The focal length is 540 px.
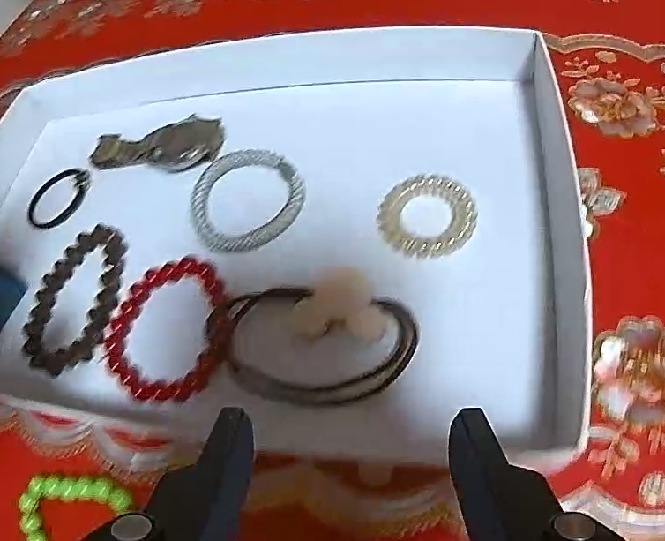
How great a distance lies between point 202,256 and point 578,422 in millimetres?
174

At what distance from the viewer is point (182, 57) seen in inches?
11.57

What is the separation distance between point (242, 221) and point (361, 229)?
0.058 m

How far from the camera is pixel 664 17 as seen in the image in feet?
0.931

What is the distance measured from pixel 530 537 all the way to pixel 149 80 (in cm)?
31.8

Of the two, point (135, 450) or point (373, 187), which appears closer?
point (135, 450)

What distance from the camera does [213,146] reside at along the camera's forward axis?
27.3 centimetres

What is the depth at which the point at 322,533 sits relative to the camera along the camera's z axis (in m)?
0.177

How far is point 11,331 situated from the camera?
0.820 feet

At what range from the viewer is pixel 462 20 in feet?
1.016

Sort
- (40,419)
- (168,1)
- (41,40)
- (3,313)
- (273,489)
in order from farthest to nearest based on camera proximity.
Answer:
(41,40) > (168,1) > (3,313) > (40,419) > (273,489)

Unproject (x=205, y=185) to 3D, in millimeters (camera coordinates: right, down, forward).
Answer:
(-65, -43, 271)

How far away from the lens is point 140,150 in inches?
11.35

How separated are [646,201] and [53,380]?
28.7cm

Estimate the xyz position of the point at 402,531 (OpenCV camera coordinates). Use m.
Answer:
(0.024, 0.090, 0.172)

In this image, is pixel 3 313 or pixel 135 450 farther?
pixel 3 313

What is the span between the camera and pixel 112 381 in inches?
8.74

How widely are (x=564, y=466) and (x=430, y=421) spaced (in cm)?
5.2

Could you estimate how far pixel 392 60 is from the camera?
0.275 m

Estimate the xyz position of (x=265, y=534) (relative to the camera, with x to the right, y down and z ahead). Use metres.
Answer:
(-0.025, 0.095, 0.180)

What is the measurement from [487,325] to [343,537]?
0.096m

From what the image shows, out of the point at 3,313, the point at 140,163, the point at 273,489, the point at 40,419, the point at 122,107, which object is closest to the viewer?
the point at 273,489

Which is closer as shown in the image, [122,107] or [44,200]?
[44,200]
